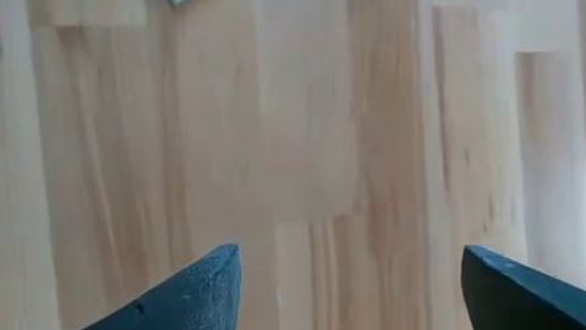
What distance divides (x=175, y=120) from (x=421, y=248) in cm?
12.9

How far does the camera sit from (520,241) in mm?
219

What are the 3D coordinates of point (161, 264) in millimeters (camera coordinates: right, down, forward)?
(-55, 42, 182)

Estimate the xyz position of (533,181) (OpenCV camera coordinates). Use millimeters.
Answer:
(128, 9, 222)

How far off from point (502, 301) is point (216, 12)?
0.528 feet

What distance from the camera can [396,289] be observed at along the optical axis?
203 millimetres

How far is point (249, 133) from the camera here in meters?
0.19

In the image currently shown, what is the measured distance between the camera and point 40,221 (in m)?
0.17

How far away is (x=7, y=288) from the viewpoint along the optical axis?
0.556 feet

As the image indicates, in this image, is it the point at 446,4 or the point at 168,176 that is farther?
the point at 446,4

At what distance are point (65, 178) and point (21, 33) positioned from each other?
0.192ft

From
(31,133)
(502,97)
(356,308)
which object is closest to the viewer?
(31,133)

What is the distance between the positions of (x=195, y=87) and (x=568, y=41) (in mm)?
199

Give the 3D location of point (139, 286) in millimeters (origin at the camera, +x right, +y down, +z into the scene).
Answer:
(-64, 51, 179)

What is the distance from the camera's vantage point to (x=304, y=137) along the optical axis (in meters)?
0.20

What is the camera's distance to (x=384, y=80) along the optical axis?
206mm

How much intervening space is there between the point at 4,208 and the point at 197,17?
0.11 metres

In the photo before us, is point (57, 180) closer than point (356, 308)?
Yes

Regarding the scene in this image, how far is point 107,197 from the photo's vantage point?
0.18 meters

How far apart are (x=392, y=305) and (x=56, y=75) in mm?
177

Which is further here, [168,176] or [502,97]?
[502,97]

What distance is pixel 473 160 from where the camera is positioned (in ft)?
0.70

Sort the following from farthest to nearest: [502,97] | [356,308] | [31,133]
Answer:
1. [502,97]
2. [356,308]
3. [31,133]
